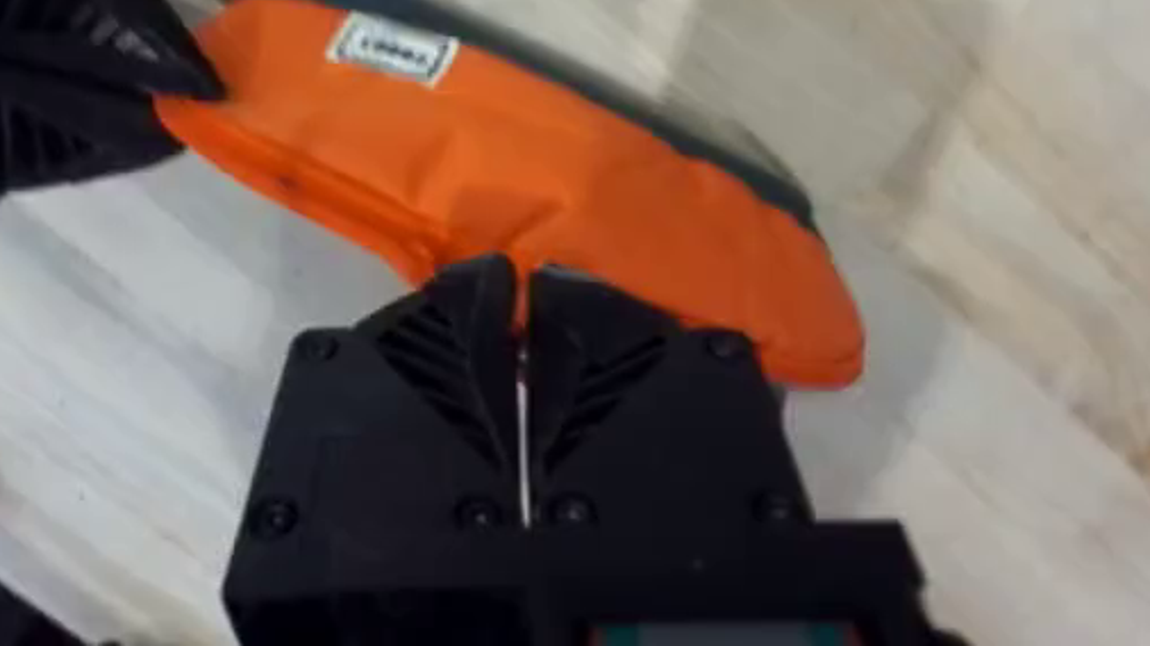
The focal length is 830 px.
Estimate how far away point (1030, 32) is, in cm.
26.3
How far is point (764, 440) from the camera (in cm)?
12.2
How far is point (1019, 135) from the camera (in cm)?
27.5
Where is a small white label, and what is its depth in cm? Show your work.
Position in the image: (378, 44)
Endpoints: (337, 34), (449, 63)
Size in pixels = sqrt((449 - 337)^2 + (63 - 34)^2) = 116 px
True size: about 3.8 cm
Depth = focal length * true size / size in pixels = 830 * 3.8 / 116 = 27.2 cm
